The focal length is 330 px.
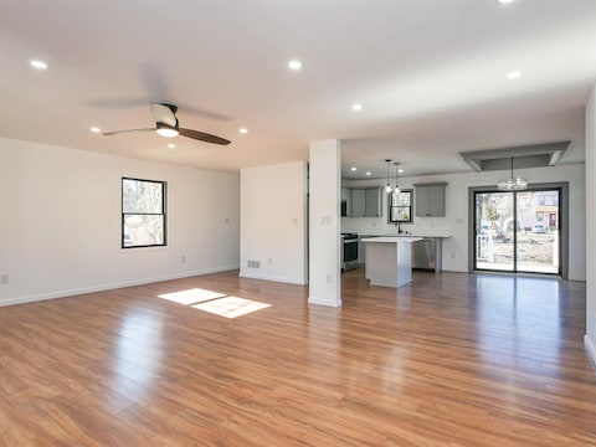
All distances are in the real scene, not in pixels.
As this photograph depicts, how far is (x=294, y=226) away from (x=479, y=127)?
13.4ft

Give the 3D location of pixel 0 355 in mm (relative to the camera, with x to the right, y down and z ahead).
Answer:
(-2873, 1283, 3414)

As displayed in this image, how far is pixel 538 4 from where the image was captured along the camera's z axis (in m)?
1.90

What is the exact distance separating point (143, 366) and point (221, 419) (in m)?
1.22

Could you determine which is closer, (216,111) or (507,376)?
(507,376)

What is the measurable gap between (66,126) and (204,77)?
9.10ft

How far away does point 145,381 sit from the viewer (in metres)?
2.81

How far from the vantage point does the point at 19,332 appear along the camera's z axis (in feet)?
13.5

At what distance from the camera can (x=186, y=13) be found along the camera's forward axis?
210 centimetres

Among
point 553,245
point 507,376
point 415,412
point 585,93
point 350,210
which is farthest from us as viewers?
point 350,210

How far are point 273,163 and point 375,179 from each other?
11.9 ft

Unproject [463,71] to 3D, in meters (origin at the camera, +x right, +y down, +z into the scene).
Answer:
(1.44, -1.31, 2.80)

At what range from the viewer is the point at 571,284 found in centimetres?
642

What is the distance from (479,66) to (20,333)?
219 inches

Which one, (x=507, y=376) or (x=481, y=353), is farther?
(x=481, y=353)

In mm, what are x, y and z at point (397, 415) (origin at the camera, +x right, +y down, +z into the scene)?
(679, 1294, 2216)

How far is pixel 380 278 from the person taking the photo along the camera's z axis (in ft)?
21.7

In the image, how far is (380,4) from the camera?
1.96 metres

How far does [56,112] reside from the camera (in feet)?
13.3

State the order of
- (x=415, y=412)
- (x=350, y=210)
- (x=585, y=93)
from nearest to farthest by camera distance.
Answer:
(x=415, y=412)
(x=585, y=93)
(x=350, y=210)

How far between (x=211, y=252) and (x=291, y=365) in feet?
19.4

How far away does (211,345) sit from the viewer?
11.7 ft

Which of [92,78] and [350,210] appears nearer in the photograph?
[92,78]
